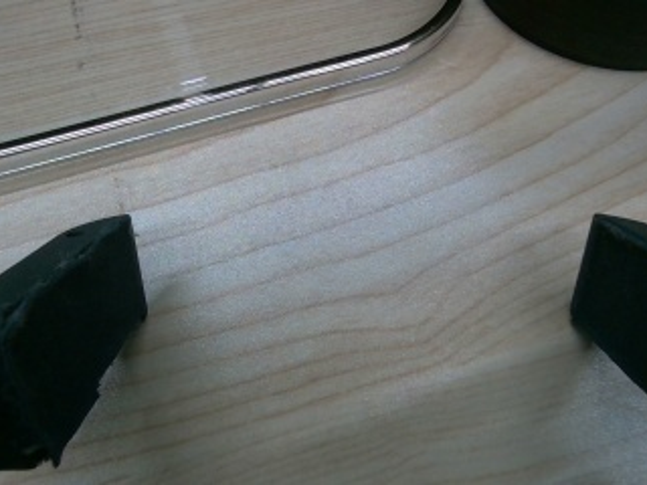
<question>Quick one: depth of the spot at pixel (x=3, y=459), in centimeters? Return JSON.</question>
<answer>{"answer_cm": 6}</answer>
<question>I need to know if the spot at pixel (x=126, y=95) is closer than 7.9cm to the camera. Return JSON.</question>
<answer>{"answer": false}</answer>
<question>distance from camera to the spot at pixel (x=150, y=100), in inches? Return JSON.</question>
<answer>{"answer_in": 5}</answer>
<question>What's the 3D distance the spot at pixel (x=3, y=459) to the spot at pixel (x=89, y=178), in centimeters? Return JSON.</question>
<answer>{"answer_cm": 7}</answer>
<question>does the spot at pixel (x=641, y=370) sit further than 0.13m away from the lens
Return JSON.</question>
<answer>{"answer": false}</answer>
